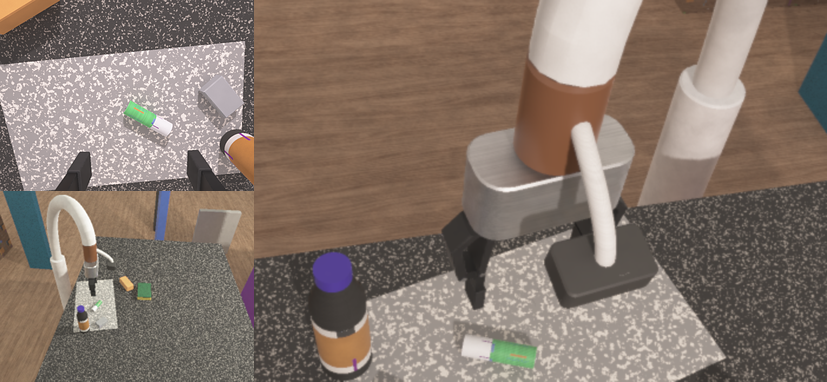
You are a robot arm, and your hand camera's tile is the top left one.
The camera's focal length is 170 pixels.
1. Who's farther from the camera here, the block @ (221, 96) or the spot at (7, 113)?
The spot at (7, 113) is more distant.
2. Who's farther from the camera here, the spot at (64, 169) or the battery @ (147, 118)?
The spot at (64, 169) is more distant.
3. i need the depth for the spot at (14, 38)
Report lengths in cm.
24.0 centimetres or so.
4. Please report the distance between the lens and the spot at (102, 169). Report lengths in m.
0.274 metres or so.
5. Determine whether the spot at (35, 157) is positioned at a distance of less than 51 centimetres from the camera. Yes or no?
Yes.
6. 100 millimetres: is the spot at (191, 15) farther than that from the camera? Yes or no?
Yes.
